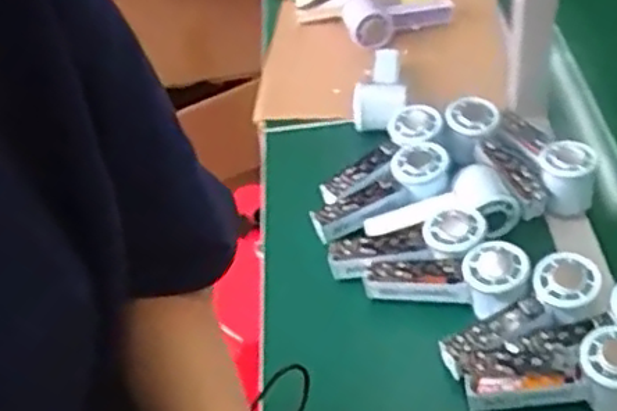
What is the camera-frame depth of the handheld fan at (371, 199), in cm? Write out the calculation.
Edges: (310, 219), (449, 158)
Actual size across the line of sight ≈ 15.6 cm
Apparent size = √((449 − 310)² + (219 − 158)²) = 152 px
Focal length ≈ 780 px
Depth = focal length × actual size ÷ apparent size = 780 × 15.6 ÷ 152 = 80.1 cm
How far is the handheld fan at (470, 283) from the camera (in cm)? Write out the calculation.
Edges: (367, 297), (531, 262)
Actual size across the line of sight ≈ 15.5 cm
Apparent size = √((531 − 367)² + (297 − 262)²) = 168 px
Depth = focal length × actual size ÷ apparent size = 780 × 15.5 ÷ 168 = 72.0 cm
